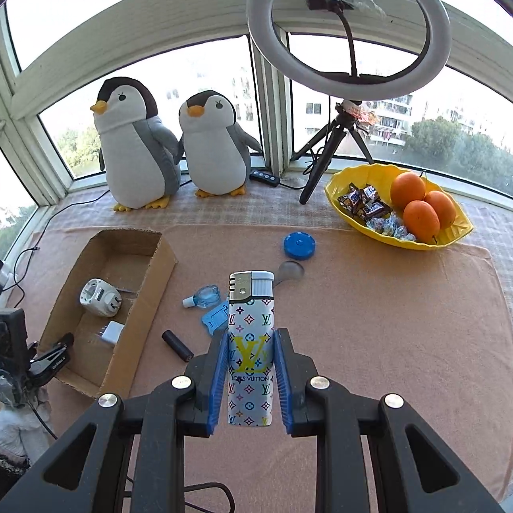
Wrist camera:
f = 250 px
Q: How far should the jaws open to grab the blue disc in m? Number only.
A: 0.051
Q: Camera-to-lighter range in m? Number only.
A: 0.116
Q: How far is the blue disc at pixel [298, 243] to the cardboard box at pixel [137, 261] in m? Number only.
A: 0.283
